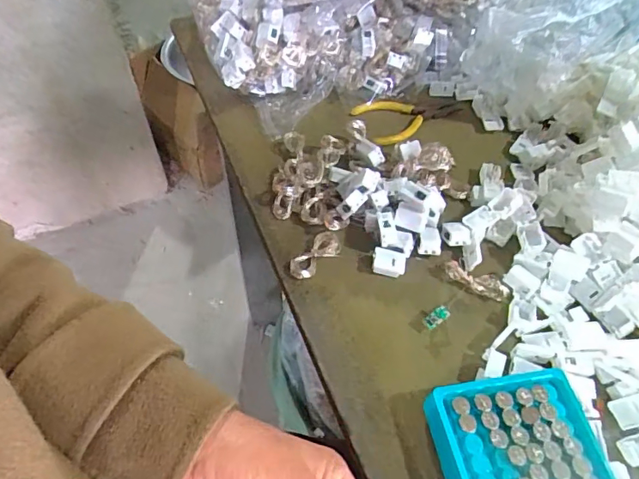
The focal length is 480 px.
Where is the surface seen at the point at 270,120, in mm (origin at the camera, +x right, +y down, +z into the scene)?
(-52, -128, 515)

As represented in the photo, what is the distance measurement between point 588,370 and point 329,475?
0.679 feet

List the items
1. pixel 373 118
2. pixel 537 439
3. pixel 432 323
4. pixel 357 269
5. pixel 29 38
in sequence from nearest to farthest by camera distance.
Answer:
pixel 537 439 < pixel 432 323 < pixel 357 269 < pixel 373 118 < pixel 29 38

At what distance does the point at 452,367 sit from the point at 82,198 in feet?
3.707

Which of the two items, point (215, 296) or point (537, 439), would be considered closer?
point (537, 439)

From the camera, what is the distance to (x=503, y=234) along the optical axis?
0.422m

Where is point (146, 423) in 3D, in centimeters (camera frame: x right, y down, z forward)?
(-8.7, 9.3, 24.2)

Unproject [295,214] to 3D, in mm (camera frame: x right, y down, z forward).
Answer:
(-21, -23, 435)

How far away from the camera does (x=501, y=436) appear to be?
29.8 centimetres

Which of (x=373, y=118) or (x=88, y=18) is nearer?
(x=373, y=118)

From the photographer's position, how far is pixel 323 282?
1.292ft

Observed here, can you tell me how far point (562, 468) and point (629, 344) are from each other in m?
0.112

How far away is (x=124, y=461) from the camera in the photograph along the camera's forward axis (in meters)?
0.240

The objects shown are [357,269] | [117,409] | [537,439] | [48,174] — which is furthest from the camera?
[48,174]

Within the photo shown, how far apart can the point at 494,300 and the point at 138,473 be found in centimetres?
28.3

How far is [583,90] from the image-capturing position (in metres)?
0.480

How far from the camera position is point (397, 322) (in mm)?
380

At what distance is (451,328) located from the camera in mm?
376

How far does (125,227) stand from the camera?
132.5 centimetres

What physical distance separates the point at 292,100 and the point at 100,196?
35.91 inches

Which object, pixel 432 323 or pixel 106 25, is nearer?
pixel 432 323

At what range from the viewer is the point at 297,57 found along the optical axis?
0.489m

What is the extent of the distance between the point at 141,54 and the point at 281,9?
1061 mm
